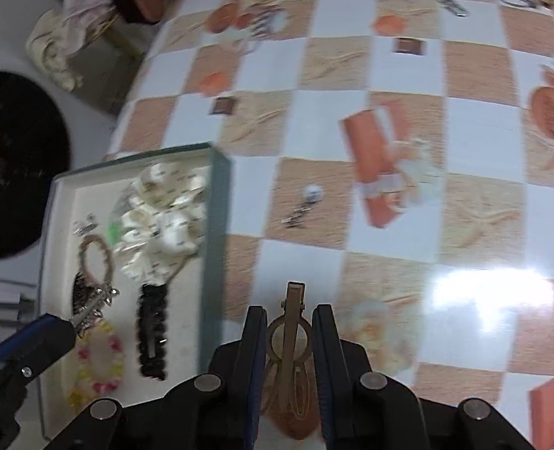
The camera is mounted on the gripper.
[request] Between point column 523, row 429 and the black hair clip seen at column 152, row 336, which is at greater depth?
[reply] the black hair clip seen at column 152, row 336
[request] Work out how far the bronze oval hair clip seen at column 290, row 363 is from the camera's viewpoint.
[reply] 12.4 centimetres
[request] Next, the distance between the bronze oval hair clip seen at column 290, row 363 and point column 79, row 391.
[reply] 28.5 centimetres
[request] Find the distance between point column 214, row 11 and the camera.
[reply] 34.9 centimetres
[request] Less than 40 centimetres from the camera: is that where point column 79, row 391 is? True or false?
[reply] true
[request] Quick one: point column 44, row 306 nearer the lens than point column 532, row 258? True or false?
[reply] false
[request] what depth is point column 43, row 385 at
[reply] 27.0 centimetres
[request] What distance is point column 133, row 355 from the camera at?
[reply] 26.5 centimetres
